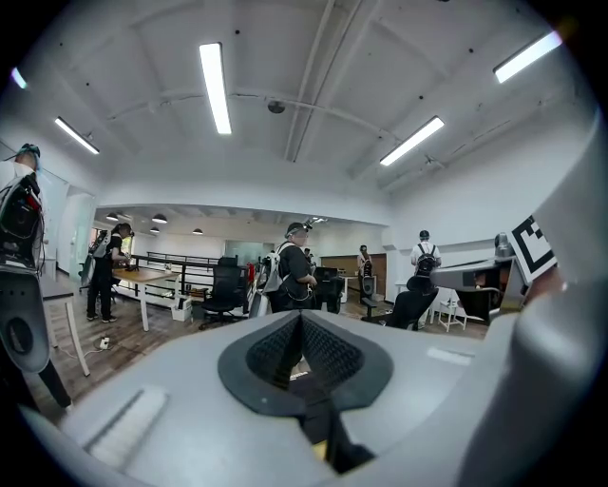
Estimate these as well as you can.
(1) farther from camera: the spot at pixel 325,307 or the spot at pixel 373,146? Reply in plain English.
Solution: The spot at pixel 373,146 is farther.
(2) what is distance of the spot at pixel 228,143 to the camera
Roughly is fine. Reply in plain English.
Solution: Somewhere near 9 ft.
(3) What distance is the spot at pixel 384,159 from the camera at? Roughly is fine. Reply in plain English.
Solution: 7 ft from the camera.
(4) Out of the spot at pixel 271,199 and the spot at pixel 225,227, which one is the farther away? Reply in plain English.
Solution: The spot at pixel 225,227, by depth.
